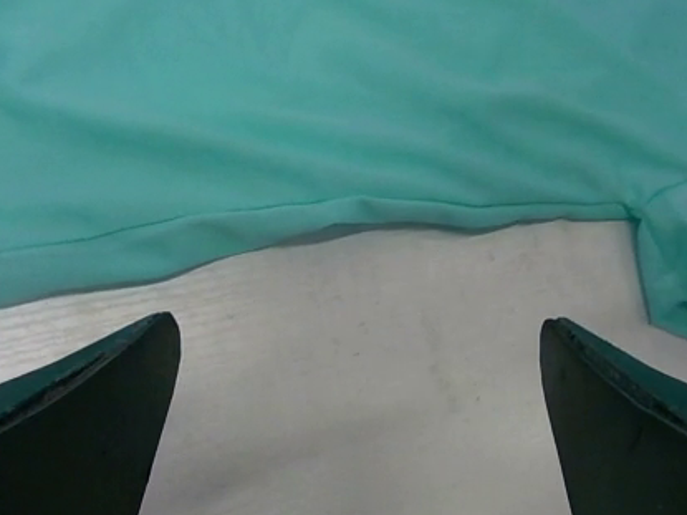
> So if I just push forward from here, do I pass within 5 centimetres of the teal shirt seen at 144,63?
No.
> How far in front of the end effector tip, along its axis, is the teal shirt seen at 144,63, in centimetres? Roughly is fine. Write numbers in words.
Fifteen centimetres.
